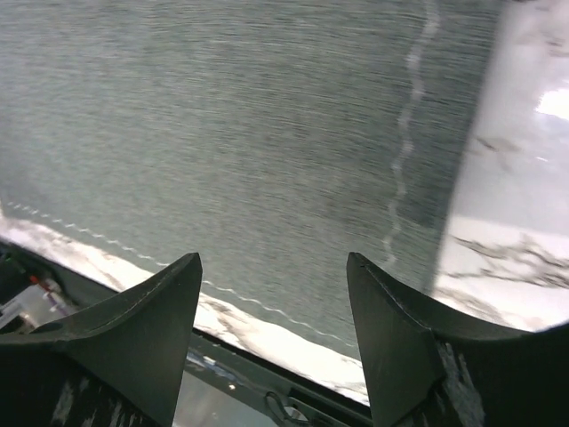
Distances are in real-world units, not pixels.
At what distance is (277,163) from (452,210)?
8.8 cm

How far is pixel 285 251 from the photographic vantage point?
0.226 meters

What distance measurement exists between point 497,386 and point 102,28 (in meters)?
0.229

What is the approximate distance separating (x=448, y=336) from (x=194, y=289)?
0.101 meters

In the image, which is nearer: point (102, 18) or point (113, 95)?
point (102, 18)

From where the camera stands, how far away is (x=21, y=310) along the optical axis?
0.828 meters

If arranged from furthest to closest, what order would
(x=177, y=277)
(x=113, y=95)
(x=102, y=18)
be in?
(x=113, y=95) > (x=102, y=18) > (x=177, y=277)

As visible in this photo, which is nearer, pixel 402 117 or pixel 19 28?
pixel 402 117

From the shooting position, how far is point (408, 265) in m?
0.186

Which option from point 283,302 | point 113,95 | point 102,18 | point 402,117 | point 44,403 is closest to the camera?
point 44,403

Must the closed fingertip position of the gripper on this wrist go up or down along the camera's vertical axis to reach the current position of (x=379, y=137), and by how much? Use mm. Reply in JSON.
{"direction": "up", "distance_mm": 53}

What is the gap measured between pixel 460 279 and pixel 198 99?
6.48 inches

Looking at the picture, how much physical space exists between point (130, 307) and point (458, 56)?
130mm

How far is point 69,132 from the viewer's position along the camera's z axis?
0.263m

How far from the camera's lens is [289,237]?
21.6cm

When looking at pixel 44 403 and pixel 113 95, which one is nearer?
pixel 44 403

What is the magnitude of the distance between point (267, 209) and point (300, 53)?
9.3 centimetres

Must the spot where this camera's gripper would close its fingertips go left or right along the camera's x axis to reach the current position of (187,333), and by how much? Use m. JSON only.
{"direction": "left", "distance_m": 0.031}

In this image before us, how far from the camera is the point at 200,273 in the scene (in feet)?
0.493

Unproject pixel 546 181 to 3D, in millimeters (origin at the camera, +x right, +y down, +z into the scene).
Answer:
(97, -13, 130)

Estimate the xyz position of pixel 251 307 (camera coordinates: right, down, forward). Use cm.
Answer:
(-3.0, 7.6, 29.0)

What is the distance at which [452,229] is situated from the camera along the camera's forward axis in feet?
0.527

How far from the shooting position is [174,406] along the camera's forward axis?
11.4cm

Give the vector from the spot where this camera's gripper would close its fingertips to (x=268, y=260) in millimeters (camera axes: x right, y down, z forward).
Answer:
(-7, 11, 92)

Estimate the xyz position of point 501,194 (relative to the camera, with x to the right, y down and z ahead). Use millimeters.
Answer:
(87, -9, 140)

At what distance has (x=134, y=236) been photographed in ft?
1.031

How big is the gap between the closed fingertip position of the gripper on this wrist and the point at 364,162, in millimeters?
62
